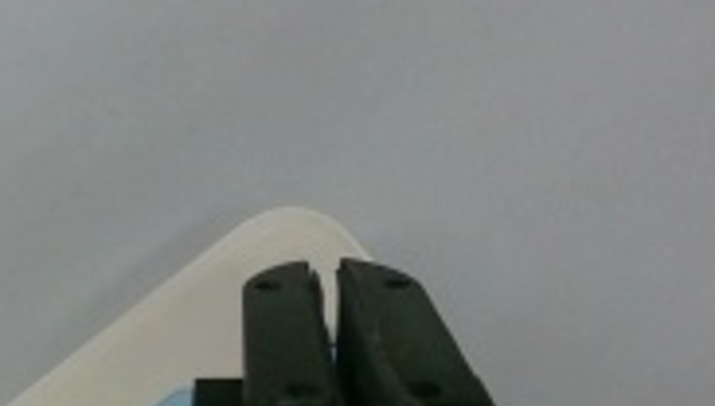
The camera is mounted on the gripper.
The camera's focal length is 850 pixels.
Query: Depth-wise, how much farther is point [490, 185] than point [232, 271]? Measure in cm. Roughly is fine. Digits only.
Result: 3
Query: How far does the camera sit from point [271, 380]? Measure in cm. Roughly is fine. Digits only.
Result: 8
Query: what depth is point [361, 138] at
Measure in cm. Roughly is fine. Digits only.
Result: 17
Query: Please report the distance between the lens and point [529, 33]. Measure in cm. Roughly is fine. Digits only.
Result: 17
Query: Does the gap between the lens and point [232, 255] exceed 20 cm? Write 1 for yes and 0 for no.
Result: 0
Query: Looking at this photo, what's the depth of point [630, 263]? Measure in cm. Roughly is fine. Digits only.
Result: 15
